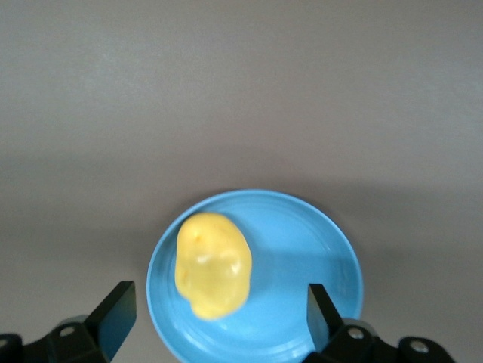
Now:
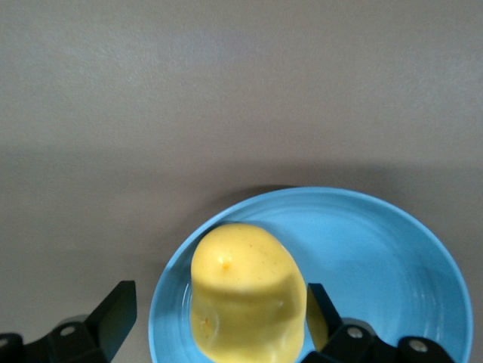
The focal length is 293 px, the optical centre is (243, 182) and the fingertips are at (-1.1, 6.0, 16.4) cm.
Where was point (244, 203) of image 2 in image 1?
[214, 198]
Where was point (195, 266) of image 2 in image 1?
[178, 239]
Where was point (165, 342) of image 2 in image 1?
[157, 293]
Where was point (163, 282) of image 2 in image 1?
[157, 251]
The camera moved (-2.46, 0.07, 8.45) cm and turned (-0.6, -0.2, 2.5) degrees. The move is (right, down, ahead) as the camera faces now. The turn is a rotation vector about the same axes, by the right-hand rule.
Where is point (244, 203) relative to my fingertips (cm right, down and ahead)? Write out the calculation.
Same point in image 1: (214, 198)
Lens distortion: small
With the camera's turn undone = (214, 198) rotated by (0.6, 0.2, -2.5) degrees = (216, 196)
Shift in x = 216 - 244 = -28 px
Pixels from centre = 216 - 243 = -27 px
Depth = (focal length * move right - pixels from centre * move ahead) / shift = (293 * (-2.46) - (-27) * 8.45) / (-28) = (-720.78 - (-228.15)) / (-28) = -492.63 / (-28) = 17.6 cm
Right of the camera = (x - centre x) * depth / focal length = (244 - 243) * 17.6 / 293 = 0.1 cm
Down from the camera = (y - centre y) * depth / focal length = (203 - 182) * 17.6 / 293 = 1.3 cm
Offset = (right, down, depth) - fingertips = (0.1, 1.3, 17.6) - (-1.1, 6.0, 16.4) = (1.2, -4.7, 1.2) cm
Between the fingers? no
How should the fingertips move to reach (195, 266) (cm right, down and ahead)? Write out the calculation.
Same point in image 1: (178, 239)
Lens distortion: small
With the camera's turn undone = (178, 239) rotated by (0.6, 0.2, -2.5) degrees = (182, 239)
Shift in y = 239 - 266 = -27 px
Pixels from centre = 239 - 182 = 57 px
Depth = (focal length * move down - pixels from centre * move ahead) / shift = (293 * 0.07 - 57 * 8.45) / (-27) = (20.51 - 481.65) / (-27) = -461.14 / (-27) = 17.1 cm
Right of the camera = (x - centre x) * depth / focal length = (195 - 243) * 17.1 / 293 = -2.8 cm
Down from the camera = (y - centre y) * depth / focal length = (266 - 182) * 17.1 / 293 = 4.9 cm
Offset = (right, down, depth) - fingertips = (-2.8, 4.9, 17.1) - (-1.1, 6.0, 16.4) = (-1.7, -1.1, 0.7) cm
Between the fingers? maybe
